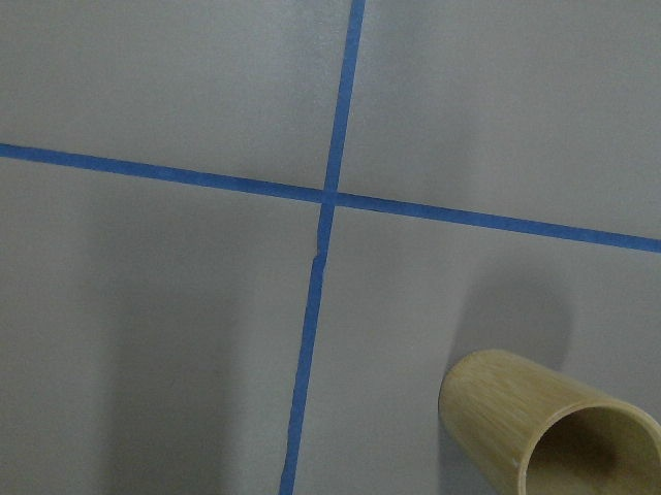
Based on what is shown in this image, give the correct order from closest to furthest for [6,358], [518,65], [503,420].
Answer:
[503,420] → [6,358] → [518,65]

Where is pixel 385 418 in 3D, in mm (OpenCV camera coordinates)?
(40, 129, 358)

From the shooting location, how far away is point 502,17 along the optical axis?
0.371 m

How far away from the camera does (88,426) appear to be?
0.343m

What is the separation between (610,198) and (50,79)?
433 mm

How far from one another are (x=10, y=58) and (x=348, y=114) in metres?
0.249

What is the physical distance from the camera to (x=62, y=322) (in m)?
0.343

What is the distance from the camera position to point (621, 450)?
0.273 m

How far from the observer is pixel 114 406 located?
0.345 metres

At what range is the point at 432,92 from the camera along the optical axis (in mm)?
366

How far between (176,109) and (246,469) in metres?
0.270

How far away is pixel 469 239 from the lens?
0.366 metres

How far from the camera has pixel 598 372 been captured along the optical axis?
1.216 ft

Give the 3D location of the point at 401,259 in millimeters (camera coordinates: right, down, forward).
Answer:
(53, 10, 362)

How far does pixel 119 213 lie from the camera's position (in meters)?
0.348

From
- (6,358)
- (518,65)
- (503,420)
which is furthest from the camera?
(518,65)

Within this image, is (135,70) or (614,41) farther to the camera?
(614,41)

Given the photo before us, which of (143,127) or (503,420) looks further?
(143,127)

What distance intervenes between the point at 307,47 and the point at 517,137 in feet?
0.576

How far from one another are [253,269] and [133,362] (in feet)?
0.358

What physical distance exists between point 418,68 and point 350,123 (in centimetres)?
6.8

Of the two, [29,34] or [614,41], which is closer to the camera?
[29,34]

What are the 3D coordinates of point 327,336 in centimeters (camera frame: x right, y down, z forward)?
(-0.3, 6.8, 35.7)
